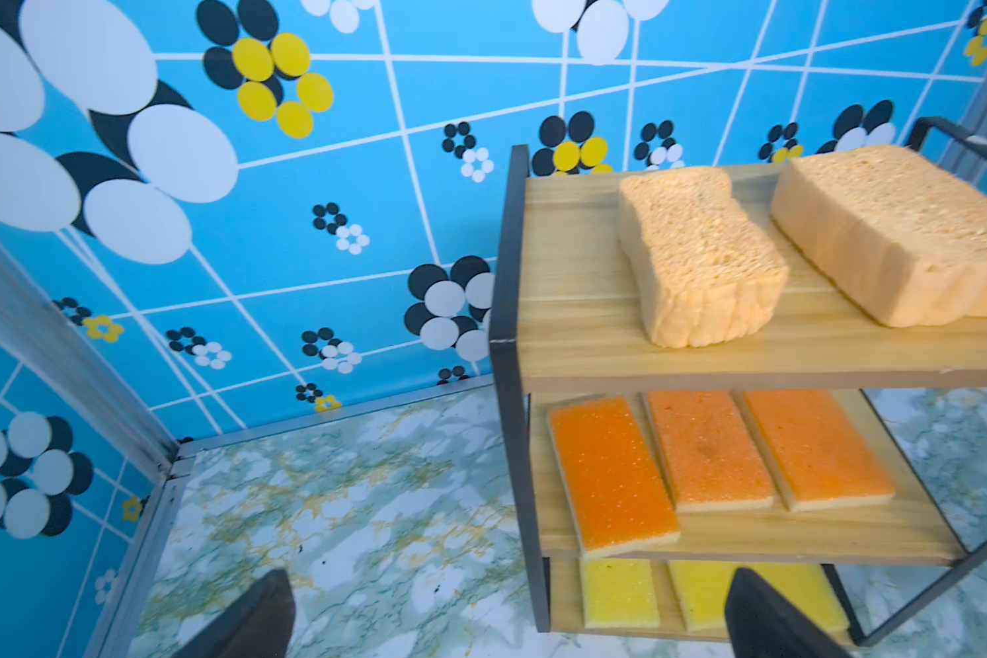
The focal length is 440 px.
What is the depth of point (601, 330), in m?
0.221
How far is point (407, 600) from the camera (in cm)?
46.7
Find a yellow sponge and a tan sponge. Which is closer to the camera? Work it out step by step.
Yellow sponge: at (617, 584), depth ≈ 42.9 cm
Tan sponge: at (710, 267), depth ≈ 19.6 cm
Depths: 19.6 < 42.9
Closer: tan sponge
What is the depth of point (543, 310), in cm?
23.5
